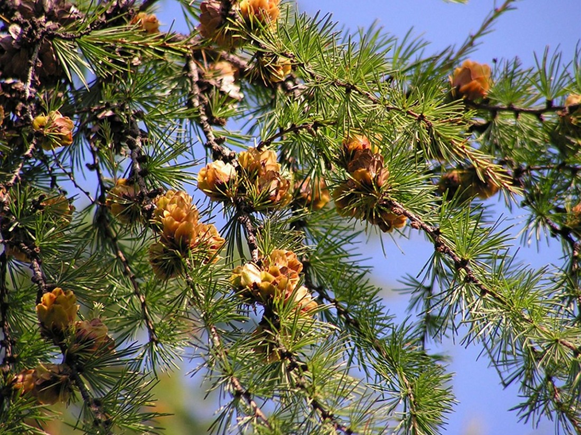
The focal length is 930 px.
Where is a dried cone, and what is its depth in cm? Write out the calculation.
Location: (467, 184)
Endpoints: (440, 180), (499, 188)
Size in pixels = √((499 − 440)² + (188 − 180)²) = 60 px
True size ≈ 3.4 cm
Distance = focal length × true size / size in pixels = 930 × 3.4 / 60 = 52.7 cm
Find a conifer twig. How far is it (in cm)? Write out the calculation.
Location: (120, 253)
Endpoints: (91, 144), (153, 341)
Size in pixels = √((153 − 91)² + (341 − 144)²) = 207 px
True size ≈ 11.7 cm
Distance = focal length × true size / size in pixels = 930 × 11.7 / 207 = 52.6 cm
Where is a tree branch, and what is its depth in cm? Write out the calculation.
Location: (203, 115)
Endpoints: (186, 58), (224, 160)
Size in pixels = √((224 − 186)² + (160 − 58)²) = 109 px
True size ≈ 6.0 cm
Distance = focal length × true size / size in pixels = 930 × 6.0 / 109 = 51.2 cm
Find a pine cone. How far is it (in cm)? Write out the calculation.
Location: (57, 309)
Endpoints: (46, 329), (69, 290)
Size in pixels = √((69 − 46)² + (329 − 290)²) = 45 px
True size ≈ 2.2 cm
Distance = focal length × true size / size in pixels = 930 × 2.2 / 45 = 45.5 cm
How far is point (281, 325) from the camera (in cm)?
40.4
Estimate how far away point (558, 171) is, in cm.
50.9
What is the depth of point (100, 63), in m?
0.50
